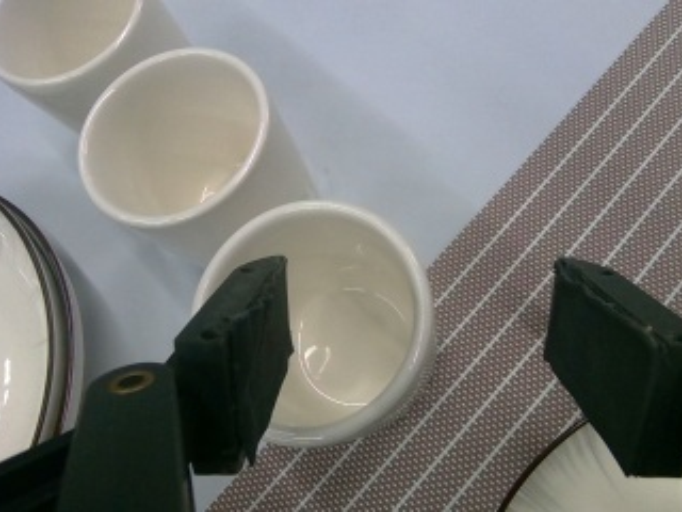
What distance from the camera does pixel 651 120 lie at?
18.6 centimetres

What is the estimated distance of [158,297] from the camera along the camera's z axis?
0.207m

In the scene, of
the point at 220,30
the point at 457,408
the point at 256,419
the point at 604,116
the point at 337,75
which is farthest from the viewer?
the point at 220,30

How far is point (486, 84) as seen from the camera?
0.207m

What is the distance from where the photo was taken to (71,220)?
0.229 metres

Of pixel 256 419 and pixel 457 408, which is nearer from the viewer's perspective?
pixel 256 419

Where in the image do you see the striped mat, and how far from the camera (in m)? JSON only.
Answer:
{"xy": [674, 161], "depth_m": 0.178}

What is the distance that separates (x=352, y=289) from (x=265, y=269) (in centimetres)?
9.4

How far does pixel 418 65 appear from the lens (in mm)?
217

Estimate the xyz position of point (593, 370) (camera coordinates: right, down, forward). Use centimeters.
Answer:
(4.5, 2.0, 7.9)

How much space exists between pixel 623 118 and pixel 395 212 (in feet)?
0.347

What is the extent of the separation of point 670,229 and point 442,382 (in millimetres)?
108

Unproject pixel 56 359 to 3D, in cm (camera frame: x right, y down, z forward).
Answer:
(-9.7, 3.5, 16.5)

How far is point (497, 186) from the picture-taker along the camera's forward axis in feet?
0.626

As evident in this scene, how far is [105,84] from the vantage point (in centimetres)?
16.8

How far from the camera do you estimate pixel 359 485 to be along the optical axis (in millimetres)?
167

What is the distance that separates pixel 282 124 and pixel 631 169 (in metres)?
0.141
